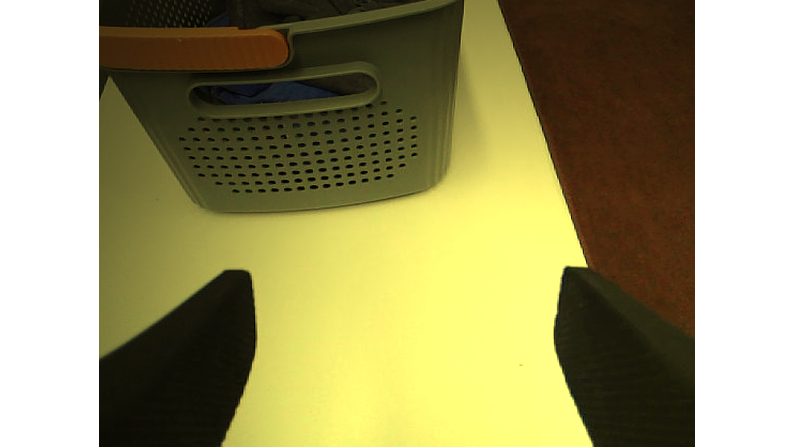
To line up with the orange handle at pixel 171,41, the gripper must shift left.
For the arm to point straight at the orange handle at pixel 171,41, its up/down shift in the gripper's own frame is 3.2 cm up.
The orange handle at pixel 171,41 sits 30.3 cm from the camera.
